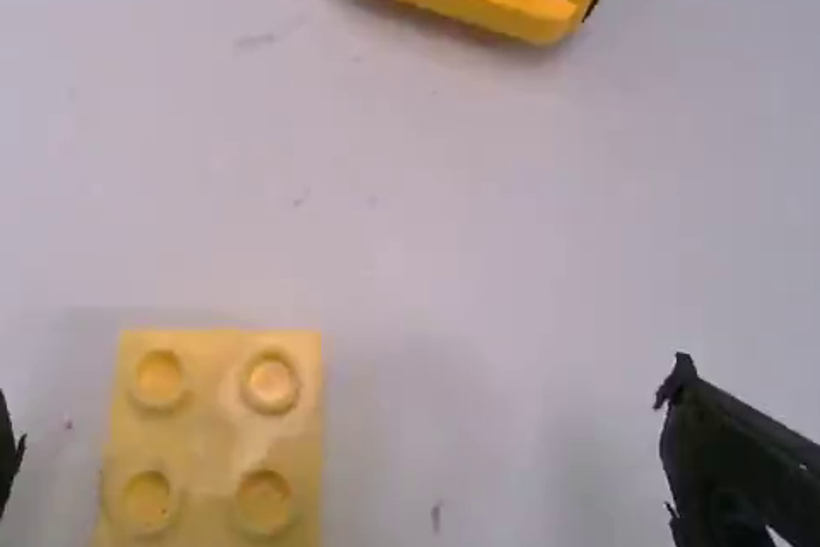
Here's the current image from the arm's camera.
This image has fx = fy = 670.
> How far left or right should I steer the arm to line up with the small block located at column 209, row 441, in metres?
About 0.019 meters to the left.
